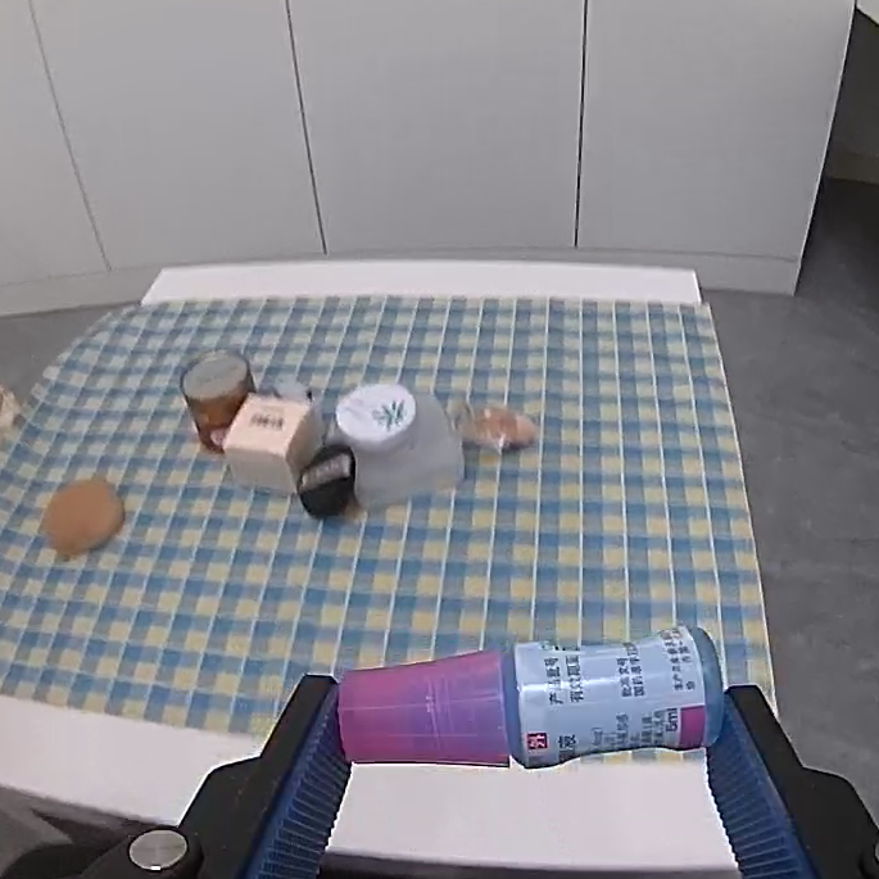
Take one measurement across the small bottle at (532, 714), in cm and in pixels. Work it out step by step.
Physical span ~ 1.8 cm
Endpoints: (525, 643), (538, 766)
Apparent span = sqrt((538 - 525)**2 + (766 - 643)**2) = 124 px
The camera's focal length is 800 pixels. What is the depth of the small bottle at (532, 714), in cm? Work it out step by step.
Distance from the camera = focal length * physical span / apparent span = 800 * 1.8 / 124 = 11.6 cm
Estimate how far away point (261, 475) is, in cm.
53.7
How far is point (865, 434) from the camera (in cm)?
122.6
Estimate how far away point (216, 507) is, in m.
0.541
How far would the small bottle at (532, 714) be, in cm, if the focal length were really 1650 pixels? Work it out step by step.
Distance from the camera = focal length * physical span / apparent span = 1650 * 1.8 / 124 = 24.0 cm
